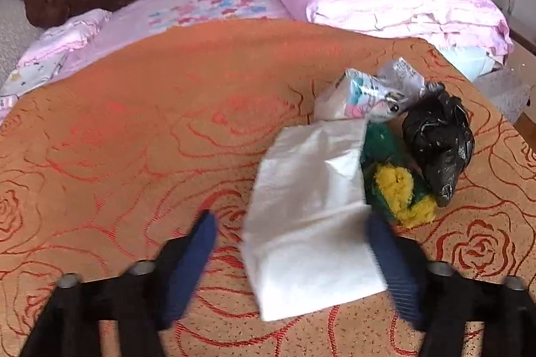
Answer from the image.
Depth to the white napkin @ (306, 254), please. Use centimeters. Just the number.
10.7
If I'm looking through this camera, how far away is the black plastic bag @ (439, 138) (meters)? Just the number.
0.135
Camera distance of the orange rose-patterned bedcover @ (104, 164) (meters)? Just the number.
0.173
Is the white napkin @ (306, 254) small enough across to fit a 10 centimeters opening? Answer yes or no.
yes
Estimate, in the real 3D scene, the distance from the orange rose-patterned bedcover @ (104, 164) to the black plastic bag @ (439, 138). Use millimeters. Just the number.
227
